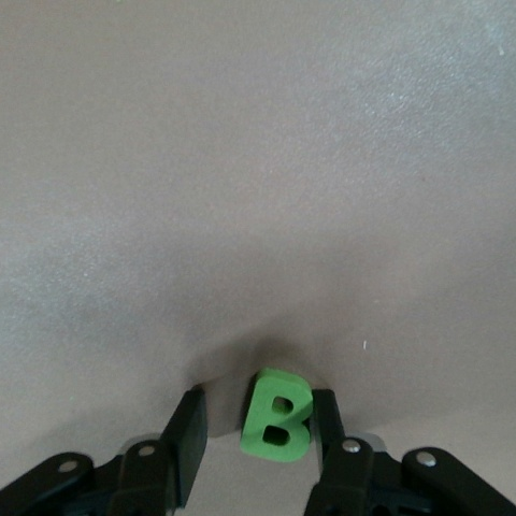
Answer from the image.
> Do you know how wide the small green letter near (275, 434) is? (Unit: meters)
Roughly 0.020 m.
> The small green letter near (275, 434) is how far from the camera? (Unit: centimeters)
Estimated at 15.5 cm.
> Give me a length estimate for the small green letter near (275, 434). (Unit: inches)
It comes to about 1.3 in.
